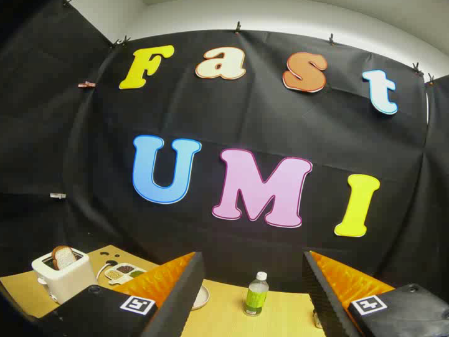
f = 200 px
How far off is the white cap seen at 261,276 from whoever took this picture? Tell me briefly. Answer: Looks like 49.8 centimeters.
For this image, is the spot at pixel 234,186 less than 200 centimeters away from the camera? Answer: yes
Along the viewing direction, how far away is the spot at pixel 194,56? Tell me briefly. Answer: Roughly 88.4 centimeters.
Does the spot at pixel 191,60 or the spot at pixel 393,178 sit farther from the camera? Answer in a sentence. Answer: The spot at pixel 191,60 sits farther back.
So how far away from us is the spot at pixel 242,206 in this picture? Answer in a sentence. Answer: I'd estimate 78.0 centimeters.
